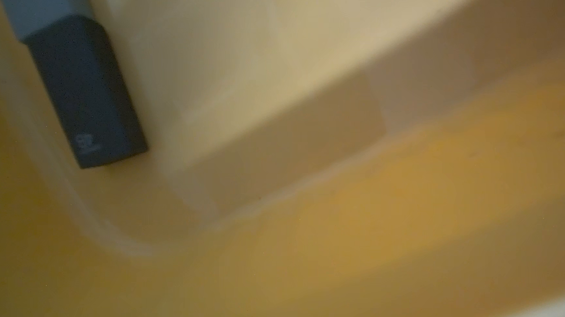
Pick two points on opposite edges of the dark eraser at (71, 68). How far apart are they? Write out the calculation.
True size: about 2.5 cm
Edge pixels: (43, 82), (111, 49)
Size in pixels = sqrt((111 - 43)^2 + (82 - 49)^2) = 76 px
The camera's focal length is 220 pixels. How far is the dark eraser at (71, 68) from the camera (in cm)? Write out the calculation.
Depth = focal length * true size / size in pixels = 220 * 2.5 / 76 = 7.2 cm
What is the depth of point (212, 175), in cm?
8.5
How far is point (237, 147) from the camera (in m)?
0.082
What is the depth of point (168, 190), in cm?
8.7
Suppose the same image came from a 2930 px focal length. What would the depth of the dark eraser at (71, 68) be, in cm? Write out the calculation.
Depth = focal length * true size / size in pixels = 2930 * 2.5 / 76 = 96.4 cm
